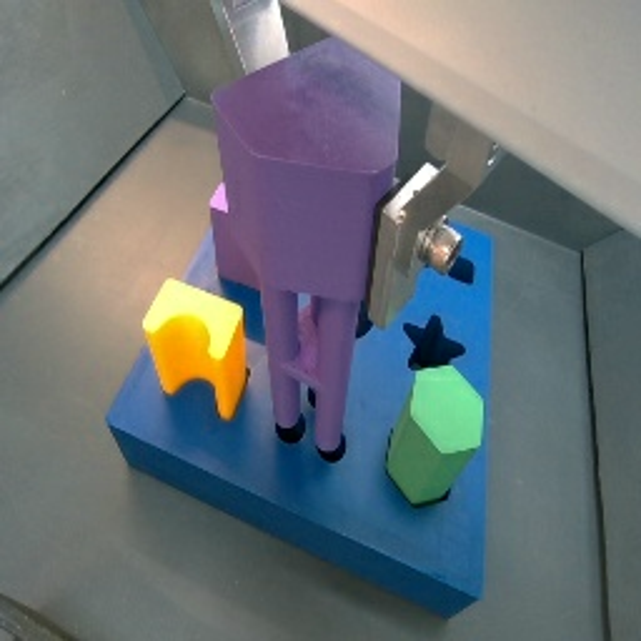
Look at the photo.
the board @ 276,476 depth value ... 227 mm
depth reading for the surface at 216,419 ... 240 mm
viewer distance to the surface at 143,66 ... 462 mm
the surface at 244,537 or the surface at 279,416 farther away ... the surface at 244,537
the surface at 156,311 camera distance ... 212 mm
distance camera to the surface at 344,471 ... 232 mm
